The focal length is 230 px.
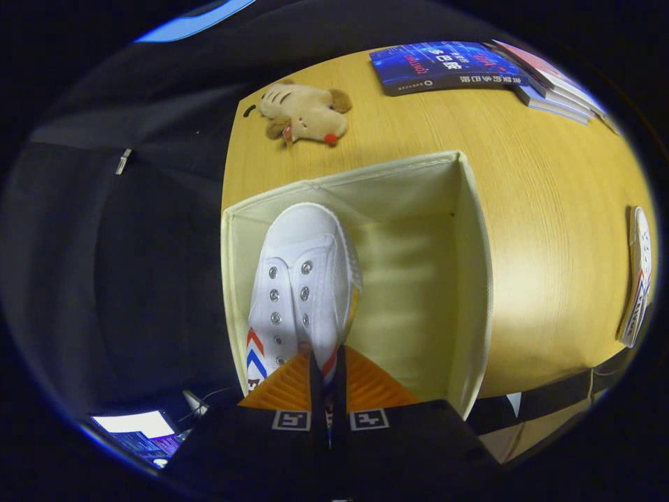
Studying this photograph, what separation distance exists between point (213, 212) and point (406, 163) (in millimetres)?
863

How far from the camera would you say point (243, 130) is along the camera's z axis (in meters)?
0.492

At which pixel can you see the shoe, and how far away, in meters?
(304, 278), 0.147 meters

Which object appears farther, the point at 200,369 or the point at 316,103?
the point at 200,369

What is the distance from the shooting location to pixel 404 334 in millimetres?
277

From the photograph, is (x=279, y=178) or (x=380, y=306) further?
(x=279, y=178)

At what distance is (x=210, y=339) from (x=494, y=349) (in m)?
0.860

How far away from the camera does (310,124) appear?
31.5 centimetres

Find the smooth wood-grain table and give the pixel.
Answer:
(540, 174)

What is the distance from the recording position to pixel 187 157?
2.334 ft

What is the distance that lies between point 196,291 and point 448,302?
795 mm

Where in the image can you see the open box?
(470, 278)

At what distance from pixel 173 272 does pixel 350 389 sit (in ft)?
2.646

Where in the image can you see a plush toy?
[304,111]

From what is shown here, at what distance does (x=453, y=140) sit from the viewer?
264mm

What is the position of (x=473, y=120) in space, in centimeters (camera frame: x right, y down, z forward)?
(21.3, -23.3, 24.5)

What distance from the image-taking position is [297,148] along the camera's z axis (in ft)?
1.278

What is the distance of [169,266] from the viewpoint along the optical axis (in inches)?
25.54

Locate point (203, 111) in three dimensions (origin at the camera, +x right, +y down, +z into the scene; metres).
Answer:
(-0.466, -0.587, 0.574)

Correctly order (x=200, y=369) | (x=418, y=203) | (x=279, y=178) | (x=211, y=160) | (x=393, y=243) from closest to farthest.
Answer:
(x=418, y=203) → (x=393, y=243) → (x=279, y=178) → (x=200, y=369) → (x=211, y=160)

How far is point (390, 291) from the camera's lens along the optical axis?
0.291 m
